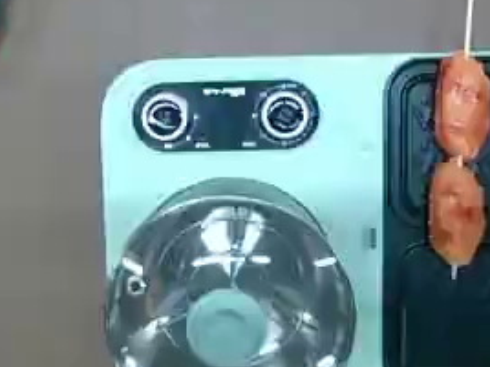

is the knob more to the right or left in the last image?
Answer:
left
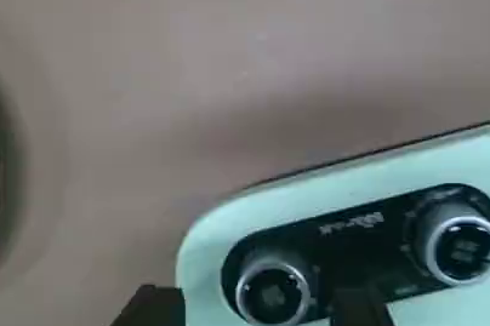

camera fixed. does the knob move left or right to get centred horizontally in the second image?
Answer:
left
